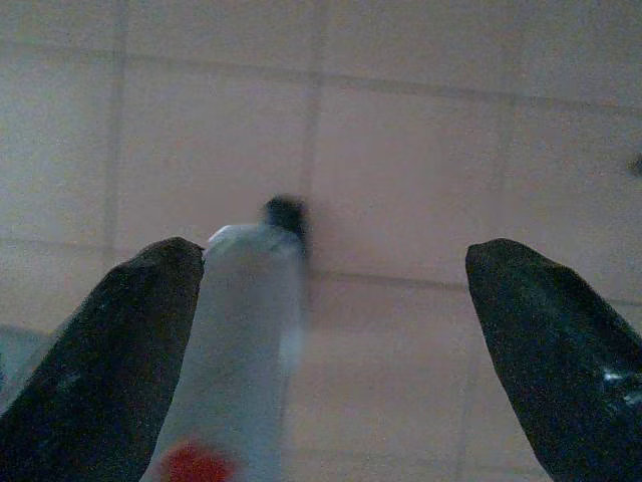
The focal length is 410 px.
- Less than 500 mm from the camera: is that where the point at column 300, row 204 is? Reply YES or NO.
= NO
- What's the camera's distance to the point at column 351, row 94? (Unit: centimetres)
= 58
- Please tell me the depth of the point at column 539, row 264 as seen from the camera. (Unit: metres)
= 0.08
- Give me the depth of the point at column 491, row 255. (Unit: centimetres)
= 9
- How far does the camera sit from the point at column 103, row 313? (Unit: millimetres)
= 66
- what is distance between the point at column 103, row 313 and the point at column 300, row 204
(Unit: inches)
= 21
